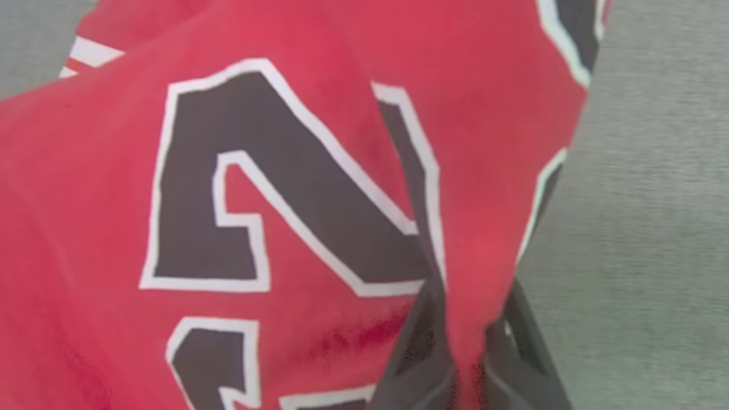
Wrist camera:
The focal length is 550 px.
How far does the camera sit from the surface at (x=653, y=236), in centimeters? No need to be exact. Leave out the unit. 19
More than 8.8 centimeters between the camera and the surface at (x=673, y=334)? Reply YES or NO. YES.
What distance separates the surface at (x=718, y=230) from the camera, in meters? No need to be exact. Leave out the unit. 0.19
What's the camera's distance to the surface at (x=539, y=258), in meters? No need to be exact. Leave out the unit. 0.20
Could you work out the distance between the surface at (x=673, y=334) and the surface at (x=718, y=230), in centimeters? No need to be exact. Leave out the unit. 4
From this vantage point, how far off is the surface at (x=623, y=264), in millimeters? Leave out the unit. 195
